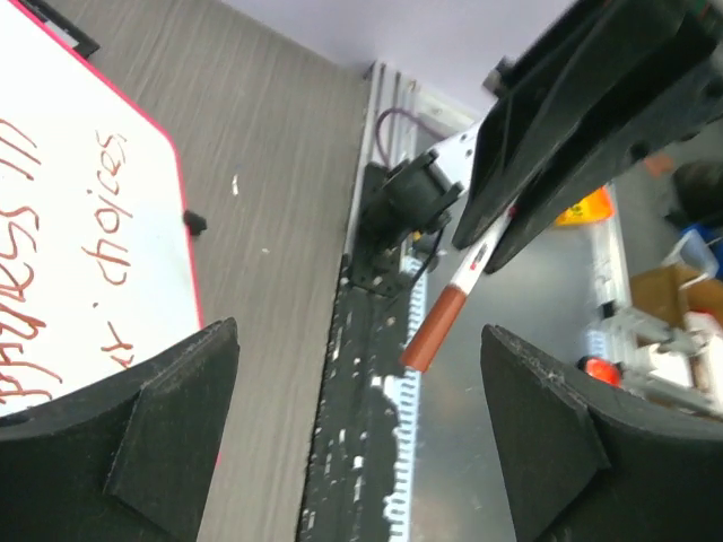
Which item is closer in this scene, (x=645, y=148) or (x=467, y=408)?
(x=645, y=148)

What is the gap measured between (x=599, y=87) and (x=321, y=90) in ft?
1.942

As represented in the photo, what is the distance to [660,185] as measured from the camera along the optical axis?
3.079 meters

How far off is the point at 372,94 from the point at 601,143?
62.7cm

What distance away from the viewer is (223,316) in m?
0.527

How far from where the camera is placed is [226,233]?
56.5cm

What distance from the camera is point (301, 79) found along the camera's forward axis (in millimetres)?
715

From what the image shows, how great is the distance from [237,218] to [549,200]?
43.3cm

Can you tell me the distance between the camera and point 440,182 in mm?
550

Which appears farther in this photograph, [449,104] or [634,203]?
[634,203]

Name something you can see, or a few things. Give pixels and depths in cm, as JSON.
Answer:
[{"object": "marker", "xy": [463, 287], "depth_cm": 21.2}]

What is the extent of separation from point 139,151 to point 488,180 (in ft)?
1.175

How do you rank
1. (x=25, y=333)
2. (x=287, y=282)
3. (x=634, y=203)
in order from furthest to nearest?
(x=634, y=203) > (x=287, y=282) > (x=25, y=333)

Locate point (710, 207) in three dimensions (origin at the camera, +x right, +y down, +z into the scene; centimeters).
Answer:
(214.0, -39.2, 295.0)

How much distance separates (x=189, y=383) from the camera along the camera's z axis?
0.112 m

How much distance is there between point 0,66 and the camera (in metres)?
0.313

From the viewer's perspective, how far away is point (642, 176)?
3.002 m

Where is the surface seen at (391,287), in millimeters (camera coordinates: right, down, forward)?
(40, 22, 646)
